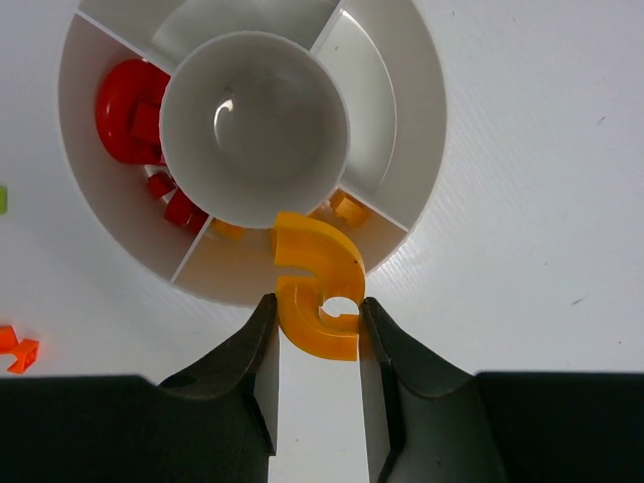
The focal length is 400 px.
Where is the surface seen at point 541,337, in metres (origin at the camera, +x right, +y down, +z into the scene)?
(0.168, 0.072, 0.311)

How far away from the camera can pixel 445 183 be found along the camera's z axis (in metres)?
0.263

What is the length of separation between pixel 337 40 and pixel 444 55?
72 millimetres

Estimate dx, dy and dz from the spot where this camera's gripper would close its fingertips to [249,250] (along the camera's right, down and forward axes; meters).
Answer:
(-0.041, -0.020, 0.066)

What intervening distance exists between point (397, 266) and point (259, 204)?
0.503ft

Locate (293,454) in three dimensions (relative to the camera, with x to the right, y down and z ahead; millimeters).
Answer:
(-29, 170, 322)

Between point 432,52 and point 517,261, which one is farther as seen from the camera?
point 517,261

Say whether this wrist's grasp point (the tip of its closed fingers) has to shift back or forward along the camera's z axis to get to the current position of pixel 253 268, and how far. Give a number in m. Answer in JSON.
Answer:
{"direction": "forward", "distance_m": 0.048}

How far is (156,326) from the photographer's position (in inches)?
10.73

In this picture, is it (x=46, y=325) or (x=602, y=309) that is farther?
(x=602, y=309)

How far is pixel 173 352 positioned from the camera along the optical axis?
0.280 metres

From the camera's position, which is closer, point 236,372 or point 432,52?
point 236,372

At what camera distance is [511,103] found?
250mm

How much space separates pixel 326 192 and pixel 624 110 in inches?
9.56

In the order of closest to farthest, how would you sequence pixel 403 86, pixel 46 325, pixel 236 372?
pixel 236 372, pixel 403 86, pixel 46 325

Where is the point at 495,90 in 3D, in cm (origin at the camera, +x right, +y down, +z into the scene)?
(10.4, -9.8, 24.6)

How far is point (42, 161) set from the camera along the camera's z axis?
23.1cm

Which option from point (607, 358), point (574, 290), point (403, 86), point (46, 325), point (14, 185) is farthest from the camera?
point (607, 358)

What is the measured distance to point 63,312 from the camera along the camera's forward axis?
262 mm

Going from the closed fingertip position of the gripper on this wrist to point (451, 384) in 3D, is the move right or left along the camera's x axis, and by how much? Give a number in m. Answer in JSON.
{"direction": "right", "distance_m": 0.024}

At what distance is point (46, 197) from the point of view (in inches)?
9.36

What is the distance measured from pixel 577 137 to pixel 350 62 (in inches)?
6.46

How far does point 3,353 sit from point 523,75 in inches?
15.01

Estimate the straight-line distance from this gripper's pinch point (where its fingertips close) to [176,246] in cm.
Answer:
8.4

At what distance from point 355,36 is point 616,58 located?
17.3 centimetres

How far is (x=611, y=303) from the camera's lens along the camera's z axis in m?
0.308

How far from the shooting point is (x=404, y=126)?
7.69 inches
